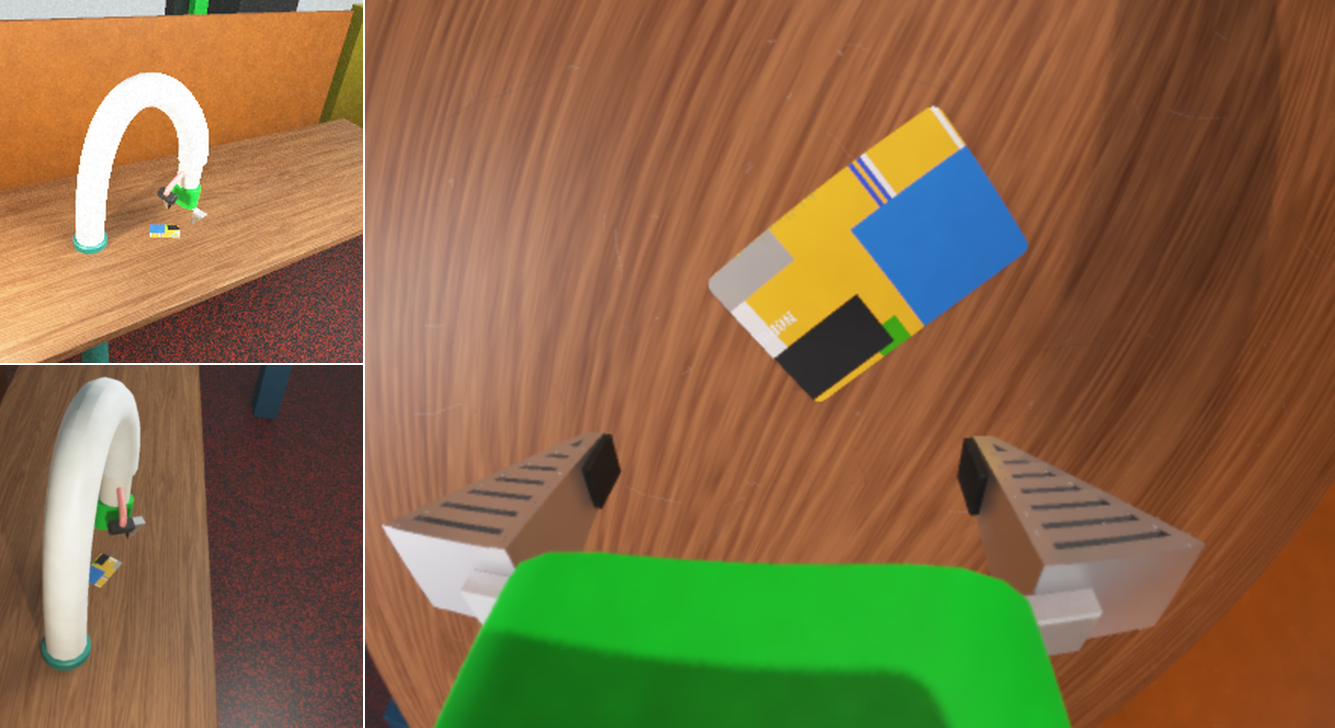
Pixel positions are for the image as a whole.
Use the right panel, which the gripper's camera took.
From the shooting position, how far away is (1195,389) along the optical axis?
184 millimetres

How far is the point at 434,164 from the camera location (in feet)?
0.383

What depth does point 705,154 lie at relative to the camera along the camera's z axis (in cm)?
13.1

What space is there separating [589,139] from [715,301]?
0.063m

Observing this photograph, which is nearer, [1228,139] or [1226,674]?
[1228,139]

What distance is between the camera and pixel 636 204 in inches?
5.28

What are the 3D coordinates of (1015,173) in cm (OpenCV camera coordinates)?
(5.0, -5.8, 14.2)

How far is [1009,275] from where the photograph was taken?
0.510 feet

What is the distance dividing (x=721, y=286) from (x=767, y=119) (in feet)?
0.167

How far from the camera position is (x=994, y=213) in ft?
0.478

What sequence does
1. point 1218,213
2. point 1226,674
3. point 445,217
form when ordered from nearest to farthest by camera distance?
point 445,217, point 1218,213, point 1226,674

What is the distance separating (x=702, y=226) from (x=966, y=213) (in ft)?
0.256

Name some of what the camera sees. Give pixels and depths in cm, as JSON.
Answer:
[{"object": "card", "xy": [870, 257], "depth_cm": 14.8}]

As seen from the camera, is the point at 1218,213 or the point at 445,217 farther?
the point at 1218,213

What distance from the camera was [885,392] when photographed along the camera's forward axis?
0.552ft

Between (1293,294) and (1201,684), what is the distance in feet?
1.457

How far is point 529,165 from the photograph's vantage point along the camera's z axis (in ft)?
0.406

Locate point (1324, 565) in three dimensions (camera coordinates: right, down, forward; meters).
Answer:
(0.448, 0.179, 0.300)
